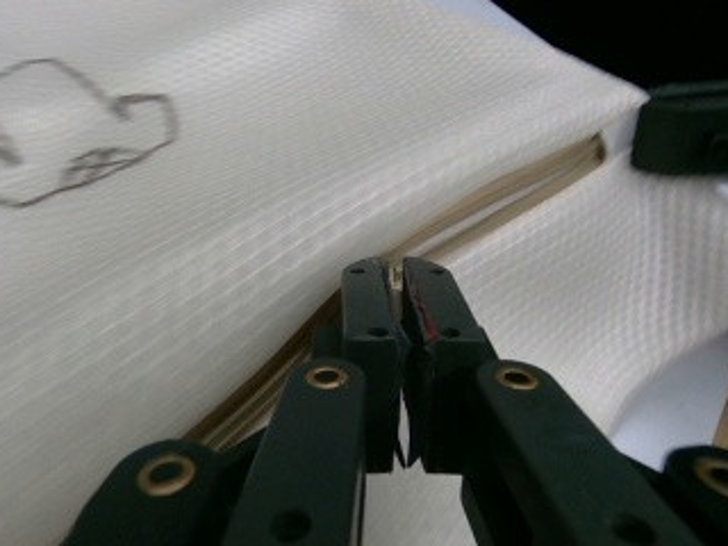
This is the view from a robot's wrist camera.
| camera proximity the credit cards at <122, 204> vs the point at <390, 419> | can't see any credit cards |
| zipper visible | yes |
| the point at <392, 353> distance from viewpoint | 7.8 cm |
